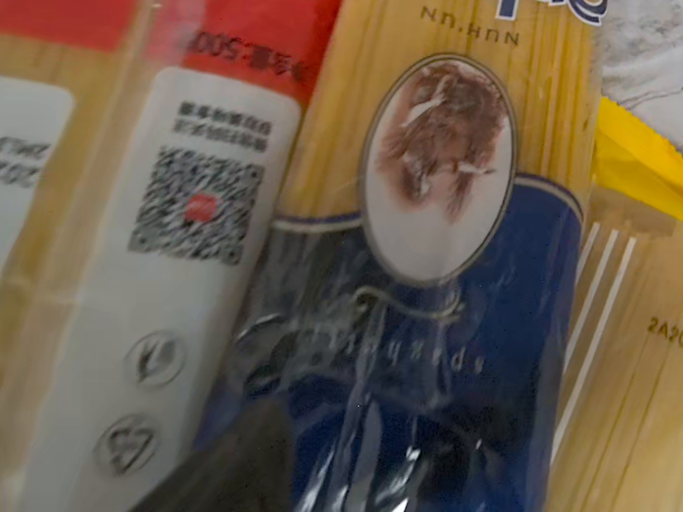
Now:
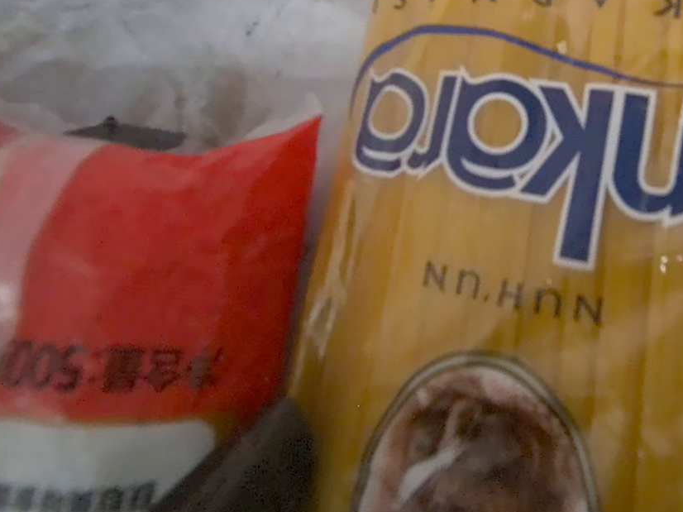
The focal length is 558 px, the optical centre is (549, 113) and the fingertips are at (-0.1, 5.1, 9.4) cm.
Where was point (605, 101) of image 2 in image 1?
out of view
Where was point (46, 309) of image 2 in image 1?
[217, 19]
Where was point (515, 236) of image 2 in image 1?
[475, 2]
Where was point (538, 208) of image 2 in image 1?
out of view
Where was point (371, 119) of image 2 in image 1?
out of view
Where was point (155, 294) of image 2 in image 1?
[275, 25]
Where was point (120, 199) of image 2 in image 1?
out of view
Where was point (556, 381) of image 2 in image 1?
[496, 70]
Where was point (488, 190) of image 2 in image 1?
out of view
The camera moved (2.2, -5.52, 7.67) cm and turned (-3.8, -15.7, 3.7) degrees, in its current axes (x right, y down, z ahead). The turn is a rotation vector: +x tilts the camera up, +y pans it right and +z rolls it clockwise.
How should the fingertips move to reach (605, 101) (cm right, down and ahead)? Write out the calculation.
Same point in image 1: out of view, so can't triangulate
Estimated depth ≈ 8.1 cm
Right of the camera = (x - centre x) * depth / focal length = (605 - 549) * 8.1 / 558 = 0.8 cm
Down from the camera = (y - centre y) * depth / focal length = (101 - 113) * 8.1 / 558 = -0.2 cm
From the fingertips = (right, down, depth) - fingertips = (0.8, -0.2, 8.1) - (-0.1, 5.1, 9.4) = (0.9, -5.3, -1.3) cm
Between the fingers? no
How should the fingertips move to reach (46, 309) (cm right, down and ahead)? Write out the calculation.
Same point in image 1: (217, 19)
Lens distortion: small
Corrected for the turn = (217, 19) rotated by (3.8, 15.7, -3.7) degrees = (391, 8)
Disparity in x = 391 - 46 = 345 px
Pixels from centre = 391 - 549 = -158 px
Depth = (focal length * move right - pixels from centre * move ahead) / disparity = (558 * 2.2 - (-158) * 7.67) / 345 = (1227.6 - (-1211.86)) / 345 = 2439.46 / 345 = 7.1 cm
Right of the camera ≈ -6.4 cm
Down from the camera ≈ 2.3 cm
From the fingertips = (right, down, depth) - fingertips = (-6.4, 2.3, 7.1) - (-0.1, 5.1, 9.4) = (-6.3, -2.8, -2.3) cm
Between the fingers? no
